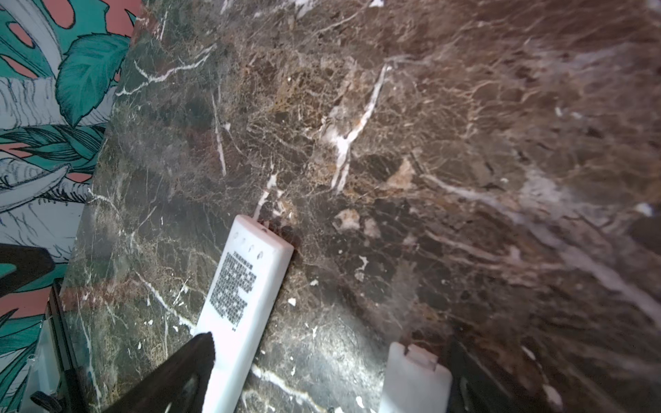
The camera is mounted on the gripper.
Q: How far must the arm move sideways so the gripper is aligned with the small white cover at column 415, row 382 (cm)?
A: right 3.8
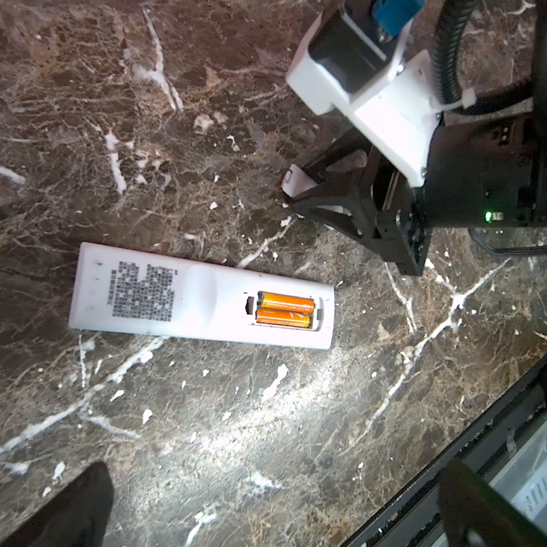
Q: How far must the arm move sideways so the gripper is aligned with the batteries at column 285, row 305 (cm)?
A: right 1.2
